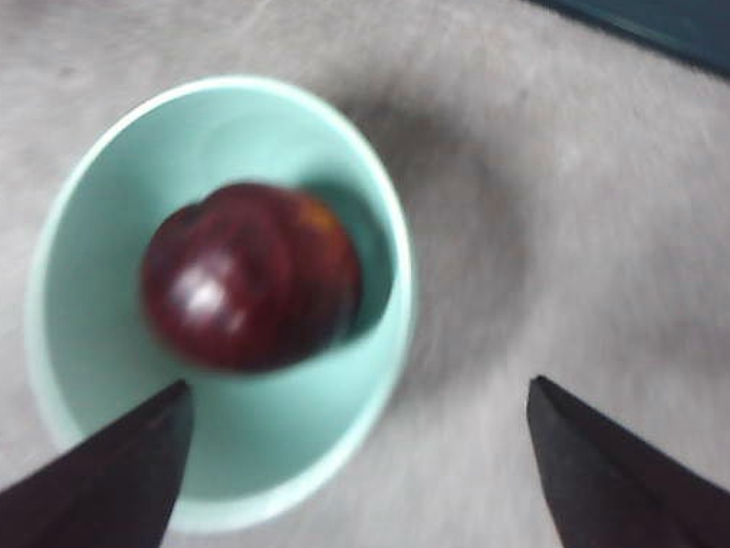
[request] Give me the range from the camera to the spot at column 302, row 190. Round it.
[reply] 8 inches.
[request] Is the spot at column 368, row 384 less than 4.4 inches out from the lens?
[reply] No.
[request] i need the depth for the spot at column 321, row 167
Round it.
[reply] 8 inches.
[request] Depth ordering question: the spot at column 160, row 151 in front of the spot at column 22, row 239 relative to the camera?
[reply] Yes.
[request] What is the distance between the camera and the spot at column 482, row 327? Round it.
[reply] 8 inches.
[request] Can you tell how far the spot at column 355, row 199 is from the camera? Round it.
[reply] 8 inches.
